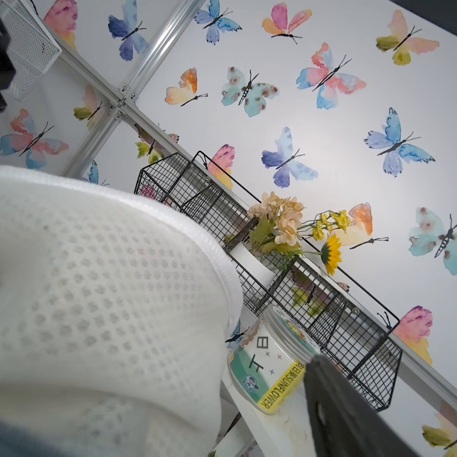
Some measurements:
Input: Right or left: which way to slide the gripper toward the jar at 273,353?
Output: Easy: right.
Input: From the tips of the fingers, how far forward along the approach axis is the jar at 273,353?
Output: Around 13.9 centimetres forward.
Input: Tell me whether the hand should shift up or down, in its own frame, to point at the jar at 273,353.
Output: It's down in the gripper's frame.
